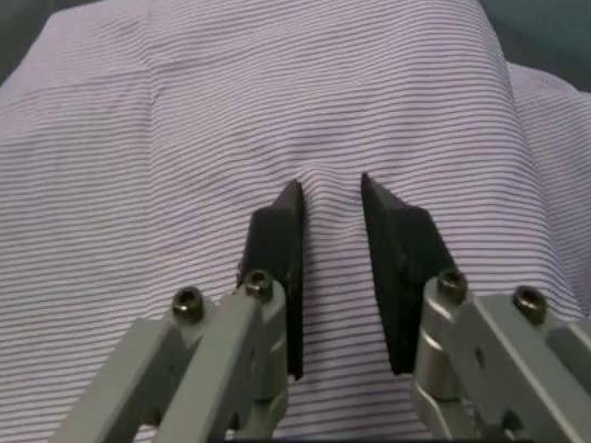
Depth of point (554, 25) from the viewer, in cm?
Around 33.9 centimetres.
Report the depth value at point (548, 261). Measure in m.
Around 0.126 metres.
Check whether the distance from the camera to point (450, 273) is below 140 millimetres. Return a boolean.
True
